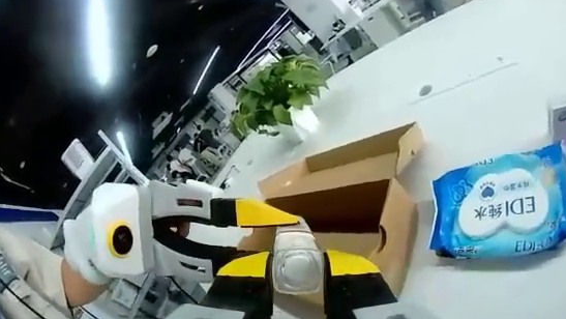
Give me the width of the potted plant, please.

~24.9 cm

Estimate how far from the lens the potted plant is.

~67.8 cm

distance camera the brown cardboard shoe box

~30.5 cm

